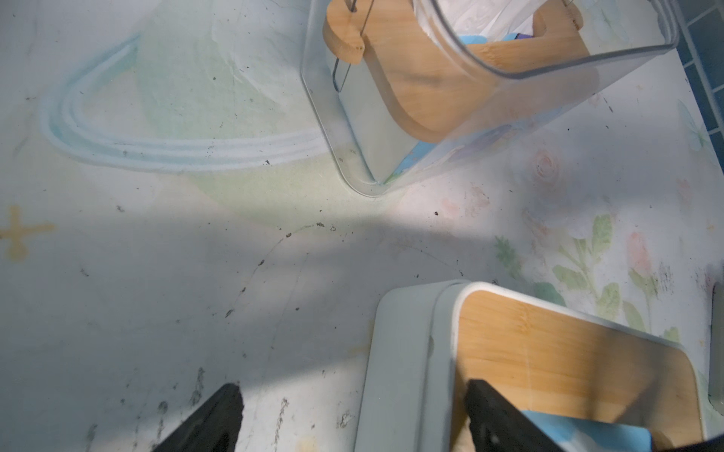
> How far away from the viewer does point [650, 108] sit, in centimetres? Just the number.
35.8
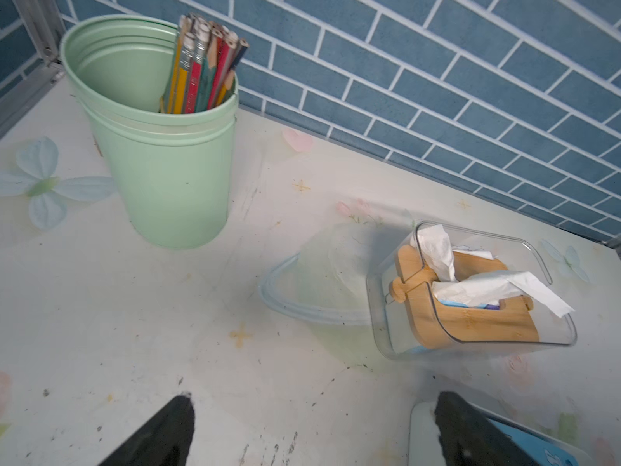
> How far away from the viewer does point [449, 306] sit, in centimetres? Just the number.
27.3
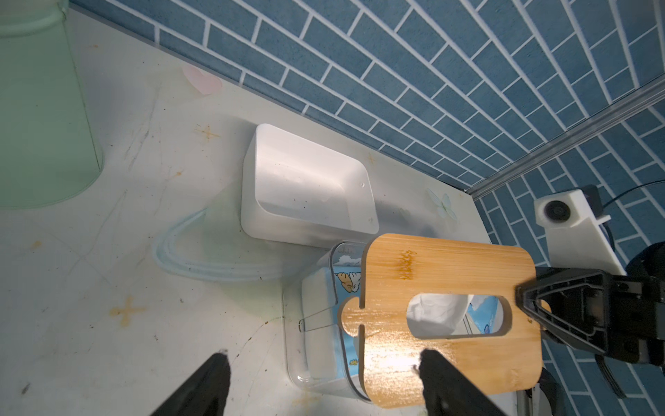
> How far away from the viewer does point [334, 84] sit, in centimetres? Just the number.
44.5
